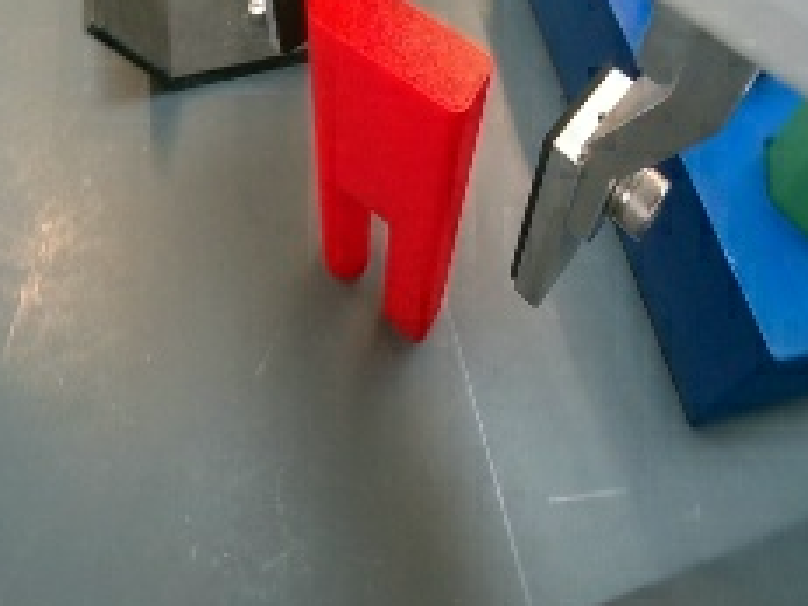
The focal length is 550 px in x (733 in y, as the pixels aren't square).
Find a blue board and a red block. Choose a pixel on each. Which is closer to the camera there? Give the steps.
Blue board: at (743, 306), depth ≈ 17.5 cm
Red block: at (400, 96), depth ≈ 14.2 cm
Depths: 14.2 < 17.5
Closer to the camera: red block
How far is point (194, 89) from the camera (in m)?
0.265
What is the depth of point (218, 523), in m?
0.186
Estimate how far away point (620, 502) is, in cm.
19.4
